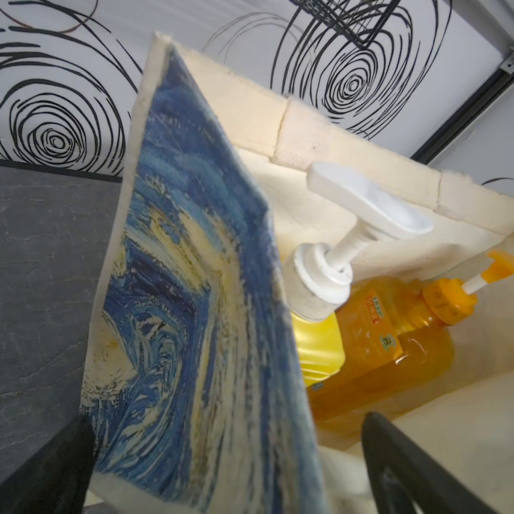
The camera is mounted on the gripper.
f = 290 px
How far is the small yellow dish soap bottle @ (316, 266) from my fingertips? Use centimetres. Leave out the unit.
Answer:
7.6
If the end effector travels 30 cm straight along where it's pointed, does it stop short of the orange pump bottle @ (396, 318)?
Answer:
no
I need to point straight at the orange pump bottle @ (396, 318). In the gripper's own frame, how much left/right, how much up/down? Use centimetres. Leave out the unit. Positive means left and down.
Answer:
(-15.5, 7.5)
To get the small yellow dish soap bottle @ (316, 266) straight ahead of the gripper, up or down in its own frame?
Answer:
up
